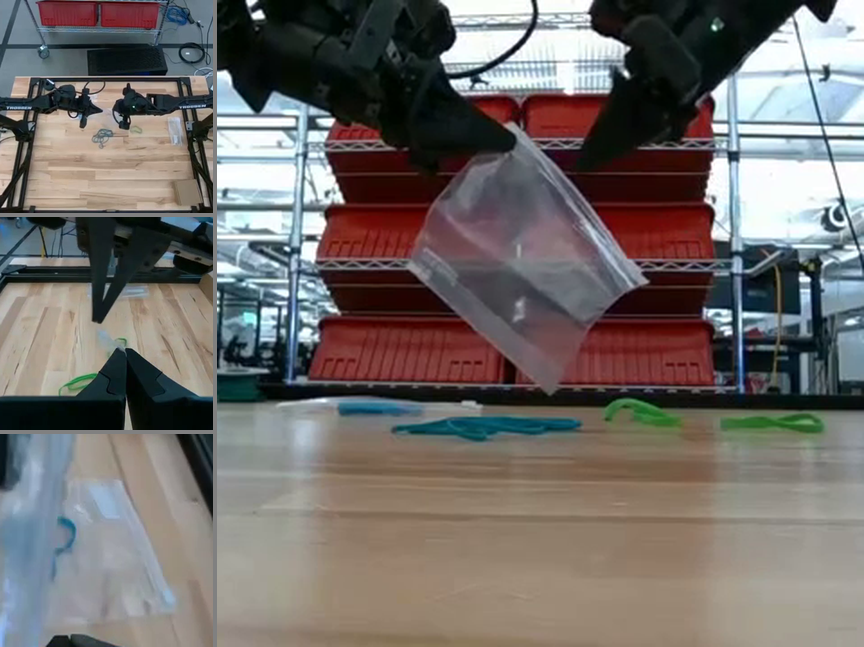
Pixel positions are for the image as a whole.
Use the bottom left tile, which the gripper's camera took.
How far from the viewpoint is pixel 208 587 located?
16.26 inches

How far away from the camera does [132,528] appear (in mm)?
419

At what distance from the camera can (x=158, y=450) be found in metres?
0.511

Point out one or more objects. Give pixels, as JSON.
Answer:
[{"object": "hanging bag", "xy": [4, 571]}, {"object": "teal band", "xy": [62, 533]}]

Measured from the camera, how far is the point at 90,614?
0.341 m

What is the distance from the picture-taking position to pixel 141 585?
38.2 cm

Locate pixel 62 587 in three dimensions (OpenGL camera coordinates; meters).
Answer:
(-0.039, -0.042, -0.345)

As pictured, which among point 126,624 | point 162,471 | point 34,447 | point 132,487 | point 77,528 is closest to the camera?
point 34,447

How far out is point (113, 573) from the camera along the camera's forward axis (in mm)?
376

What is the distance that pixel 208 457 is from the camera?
0.509 metres

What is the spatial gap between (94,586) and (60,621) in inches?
1.99

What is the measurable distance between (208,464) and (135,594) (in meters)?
0.213

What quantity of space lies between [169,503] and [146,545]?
7.2 cm

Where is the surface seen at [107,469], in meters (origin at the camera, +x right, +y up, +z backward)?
(-0.002, 0.079, -0.455)

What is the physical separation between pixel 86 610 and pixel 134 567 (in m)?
0.074

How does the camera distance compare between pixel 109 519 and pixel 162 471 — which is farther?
pixel 162 471

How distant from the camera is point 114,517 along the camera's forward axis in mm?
418
